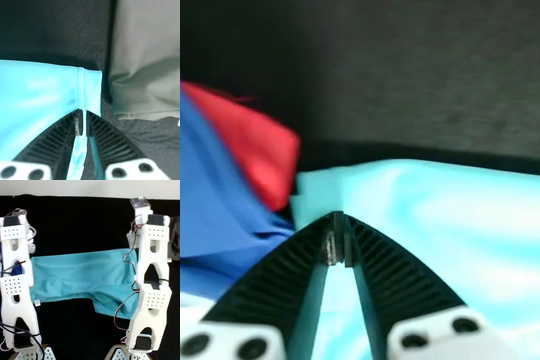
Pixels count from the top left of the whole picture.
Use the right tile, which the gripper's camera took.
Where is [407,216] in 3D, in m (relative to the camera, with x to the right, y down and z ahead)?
(0.020, 0.015, 0.140)

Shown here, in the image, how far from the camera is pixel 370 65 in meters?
0.129

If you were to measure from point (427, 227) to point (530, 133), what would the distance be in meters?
0.056

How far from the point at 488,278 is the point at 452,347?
0.089m

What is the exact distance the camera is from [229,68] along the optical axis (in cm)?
13.3

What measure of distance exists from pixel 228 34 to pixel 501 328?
0.568 feet

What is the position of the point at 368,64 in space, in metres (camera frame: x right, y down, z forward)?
(0.003, -0.044, 0.129)

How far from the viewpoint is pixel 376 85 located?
5.17 inches

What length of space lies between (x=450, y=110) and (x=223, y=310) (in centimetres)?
10.2

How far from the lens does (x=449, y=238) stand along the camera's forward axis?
14.4 cm

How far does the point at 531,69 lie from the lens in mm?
125

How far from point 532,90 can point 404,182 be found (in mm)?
60

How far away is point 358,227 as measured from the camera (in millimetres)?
124

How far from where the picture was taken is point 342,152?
0.142 metres

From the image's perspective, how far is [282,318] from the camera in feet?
0.270

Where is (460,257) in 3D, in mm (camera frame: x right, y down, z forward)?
(44, 34, 147)

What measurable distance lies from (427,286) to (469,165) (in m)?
0.065

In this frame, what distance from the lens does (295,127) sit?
0.456 feet
